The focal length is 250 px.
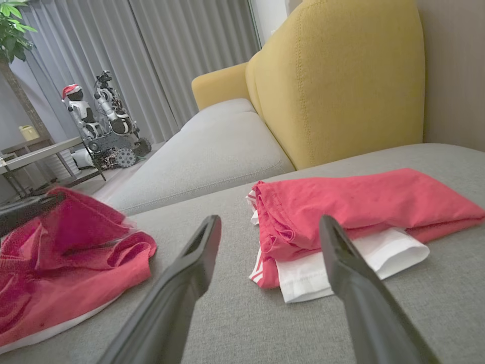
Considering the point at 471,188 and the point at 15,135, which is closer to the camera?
the point at 471,188

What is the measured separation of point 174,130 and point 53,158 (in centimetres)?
148.0

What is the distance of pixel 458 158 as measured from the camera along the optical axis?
14.02 inches

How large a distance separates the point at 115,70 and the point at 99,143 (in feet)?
3.813

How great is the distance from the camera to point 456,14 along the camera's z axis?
1.438 feet

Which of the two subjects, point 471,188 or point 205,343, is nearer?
point 205,343

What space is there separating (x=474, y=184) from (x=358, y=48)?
14.18 inches

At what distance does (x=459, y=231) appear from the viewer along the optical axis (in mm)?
219

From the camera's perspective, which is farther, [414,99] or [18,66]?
[18,66]

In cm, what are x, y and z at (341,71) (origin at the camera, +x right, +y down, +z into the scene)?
(20.8, -23.1, 52.2)

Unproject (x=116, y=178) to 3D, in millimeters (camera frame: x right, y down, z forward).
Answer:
(-1211, -30, 2540)

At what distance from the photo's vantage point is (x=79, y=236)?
33.9cm

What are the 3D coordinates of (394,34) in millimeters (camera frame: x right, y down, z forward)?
(310, -303, 498)

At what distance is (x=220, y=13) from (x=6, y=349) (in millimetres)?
3837

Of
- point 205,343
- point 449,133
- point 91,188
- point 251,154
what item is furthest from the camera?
point 91,188

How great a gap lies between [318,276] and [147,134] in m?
3.964

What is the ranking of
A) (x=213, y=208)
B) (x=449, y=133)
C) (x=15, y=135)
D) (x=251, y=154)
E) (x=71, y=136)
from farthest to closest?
(x=71, y=136)
(x=15, y=135)
(x=251, y=154)
(x=449, y=133)
(x=213, y=208)

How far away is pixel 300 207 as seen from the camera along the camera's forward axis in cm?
26.9

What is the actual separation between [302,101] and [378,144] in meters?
0.212

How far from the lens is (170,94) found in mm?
3663

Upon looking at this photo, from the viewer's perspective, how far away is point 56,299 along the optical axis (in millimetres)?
265

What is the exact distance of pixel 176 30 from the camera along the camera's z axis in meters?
3.389

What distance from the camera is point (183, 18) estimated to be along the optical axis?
3346 mm
